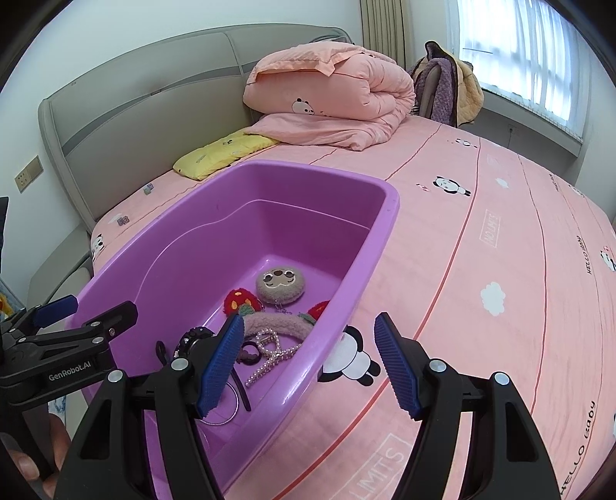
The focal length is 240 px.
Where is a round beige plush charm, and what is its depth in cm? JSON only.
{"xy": [281, 285], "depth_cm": 35.4}
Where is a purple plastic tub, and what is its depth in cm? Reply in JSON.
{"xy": [371, 242], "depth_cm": 19.0}
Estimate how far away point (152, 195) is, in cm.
70.6
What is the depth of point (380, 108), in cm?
78.9
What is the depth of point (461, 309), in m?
0.333
